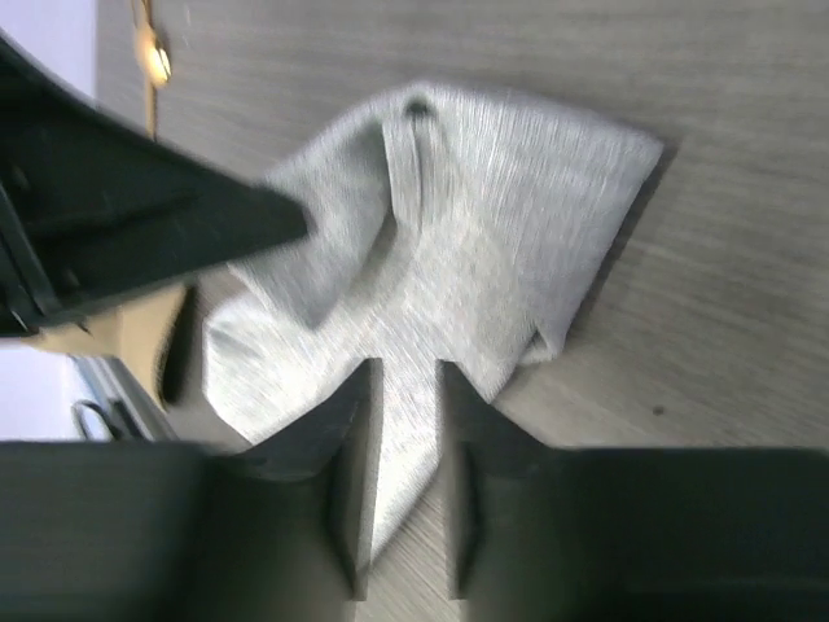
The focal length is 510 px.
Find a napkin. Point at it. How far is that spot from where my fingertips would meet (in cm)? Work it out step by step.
Where the fingertips would meet: at (406, 371), depth ≈ 14.9 cm
Napkin: at (491, 220), depth ≈ 16.6 cm
Ahead = object depth - fingertip depth = 16.6 - 14.9 = 1.7 cm
Right of the fingertips ≈ 2.7 cm
Down from the fingertips ≈ -4.7 cm
Distance = √(ahead² + right² + down²) = √(1.7² + 2.7² + (-4.7)²) = 5.7 cm
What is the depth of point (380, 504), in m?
0.231
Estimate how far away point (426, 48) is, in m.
0.205
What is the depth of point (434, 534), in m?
0.222
